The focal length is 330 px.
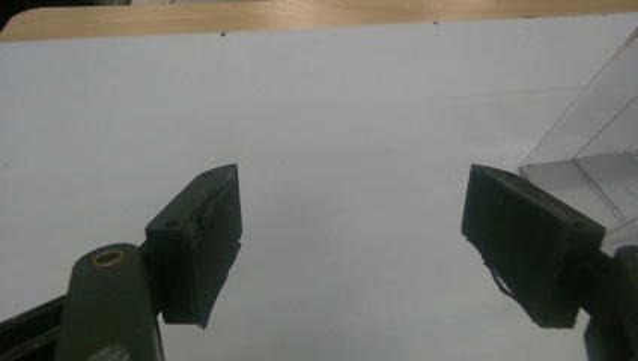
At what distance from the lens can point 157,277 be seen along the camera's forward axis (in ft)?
0.225

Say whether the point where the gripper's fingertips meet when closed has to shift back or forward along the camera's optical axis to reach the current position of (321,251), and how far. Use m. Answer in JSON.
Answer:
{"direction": "forward", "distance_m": 0.053}

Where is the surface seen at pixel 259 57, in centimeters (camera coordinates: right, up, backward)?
(-4.8, 10.0, -26.5)

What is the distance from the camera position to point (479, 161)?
0.211 meters

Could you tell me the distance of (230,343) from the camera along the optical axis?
0.137m

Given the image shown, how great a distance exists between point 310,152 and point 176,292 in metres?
0.145

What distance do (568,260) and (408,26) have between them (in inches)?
11.67

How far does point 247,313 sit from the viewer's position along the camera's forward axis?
145mm

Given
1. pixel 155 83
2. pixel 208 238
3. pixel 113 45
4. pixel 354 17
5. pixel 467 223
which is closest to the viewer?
pixel 208 238

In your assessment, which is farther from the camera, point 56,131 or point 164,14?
point 164,14

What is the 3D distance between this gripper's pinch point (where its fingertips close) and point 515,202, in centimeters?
5.0

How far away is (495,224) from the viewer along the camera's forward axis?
8.7cm

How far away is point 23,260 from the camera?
0.153 metres

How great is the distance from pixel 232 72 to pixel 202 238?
0.207 metres

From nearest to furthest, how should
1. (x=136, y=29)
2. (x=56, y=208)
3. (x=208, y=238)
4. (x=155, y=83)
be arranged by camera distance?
(x=208, y=238) < (x=56, y=208) < (x=155, y=83) < (x=136, y=29)

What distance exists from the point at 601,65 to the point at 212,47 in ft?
1.130

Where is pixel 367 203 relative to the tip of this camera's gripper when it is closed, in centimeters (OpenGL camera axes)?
(1.8, -1.1, -7.3)

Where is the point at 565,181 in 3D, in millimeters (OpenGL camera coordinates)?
(147, 0, -194)

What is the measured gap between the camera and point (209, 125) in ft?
0.706

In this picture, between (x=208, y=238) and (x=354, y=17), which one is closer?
(x=208, y=238)

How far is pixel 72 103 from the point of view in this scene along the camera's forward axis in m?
0.220

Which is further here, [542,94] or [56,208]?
[542,94]

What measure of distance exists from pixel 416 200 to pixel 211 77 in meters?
0.173

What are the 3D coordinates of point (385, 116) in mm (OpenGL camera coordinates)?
(48, 46, -232)

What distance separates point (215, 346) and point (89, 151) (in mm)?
142

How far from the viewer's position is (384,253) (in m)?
0.167

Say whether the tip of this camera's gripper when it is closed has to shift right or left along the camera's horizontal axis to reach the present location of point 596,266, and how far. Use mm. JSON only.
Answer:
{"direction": "right", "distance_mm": 48}
